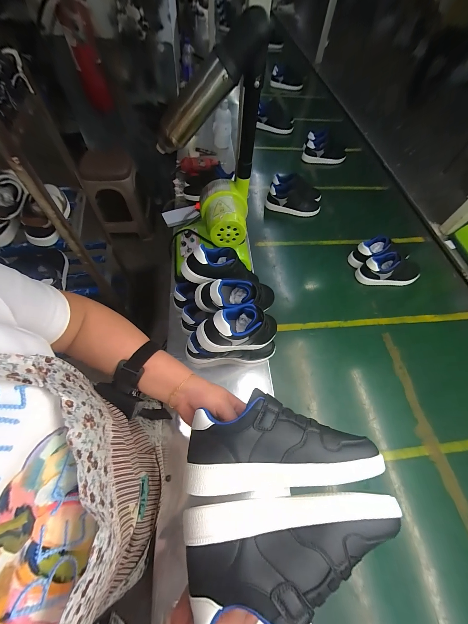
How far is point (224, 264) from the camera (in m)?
0.566
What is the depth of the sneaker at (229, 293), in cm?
57.2
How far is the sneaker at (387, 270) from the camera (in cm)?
80.2
